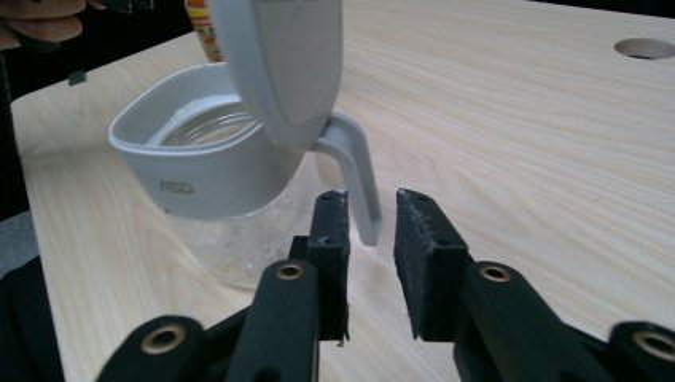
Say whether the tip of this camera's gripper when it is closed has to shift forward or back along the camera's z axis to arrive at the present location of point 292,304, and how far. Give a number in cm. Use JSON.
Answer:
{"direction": "back", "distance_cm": 5.2}

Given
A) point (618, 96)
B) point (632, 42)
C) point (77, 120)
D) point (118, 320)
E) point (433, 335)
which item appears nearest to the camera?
point (433, 335)

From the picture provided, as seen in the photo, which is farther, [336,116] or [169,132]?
[169,132]

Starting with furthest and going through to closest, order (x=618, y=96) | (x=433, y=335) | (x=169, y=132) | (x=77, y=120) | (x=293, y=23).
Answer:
1. (x=77, y=120)
2. (x=618, y=96)
3. (x=169, y=132)
4. (x=293, y=23)
5. (x=433, y=335)

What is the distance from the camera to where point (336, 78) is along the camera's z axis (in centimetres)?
15.1

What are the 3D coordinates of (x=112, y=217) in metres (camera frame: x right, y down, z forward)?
(-0.173, 0.020, 0.265)

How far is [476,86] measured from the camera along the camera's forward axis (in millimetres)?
327

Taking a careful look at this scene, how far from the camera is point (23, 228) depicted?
1.267 metres

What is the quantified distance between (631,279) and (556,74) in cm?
22.2

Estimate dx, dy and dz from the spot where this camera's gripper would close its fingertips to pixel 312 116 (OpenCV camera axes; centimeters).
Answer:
(-1.8, -3.4, 1.9)

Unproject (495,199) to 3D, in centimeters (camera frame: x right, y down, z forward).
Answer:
(10.3, 0.6, 22.5)

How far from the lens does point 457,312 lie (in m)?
0.073

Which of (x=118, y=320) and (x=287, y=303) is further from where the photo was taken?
(x=118, y=320)

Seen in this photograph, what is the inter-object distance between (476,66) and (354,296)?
0.283 meters

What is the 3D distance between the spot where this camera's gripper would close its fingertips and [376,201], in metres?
0.066

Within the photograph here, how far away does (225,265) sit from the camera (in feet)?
0.618

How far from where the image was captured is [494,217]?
0.704 ft

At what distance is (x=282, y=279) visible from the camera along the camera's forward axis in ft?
0.221

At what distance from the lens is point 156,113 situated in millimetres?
171

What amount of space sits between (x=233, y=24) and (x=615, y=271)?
212 mm

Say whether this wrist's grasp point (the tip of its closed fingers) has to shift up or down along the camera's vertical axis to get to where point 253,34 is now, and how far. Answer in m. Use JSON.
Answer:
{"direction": "up", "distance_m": 0.046}

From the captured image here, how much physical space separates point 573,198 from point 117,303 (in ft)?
0.951

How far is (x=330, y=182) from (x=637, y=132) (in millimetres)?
228

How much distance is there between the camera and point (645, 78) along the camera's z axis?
0.979 feet

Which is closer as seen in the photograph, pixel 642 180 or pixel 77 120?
pixel 642 180

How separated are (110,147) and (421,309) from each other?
368 mm

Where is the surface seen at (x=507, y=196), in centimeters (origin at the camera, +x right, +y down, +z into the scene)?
(11.1, 0.4, 22.6)
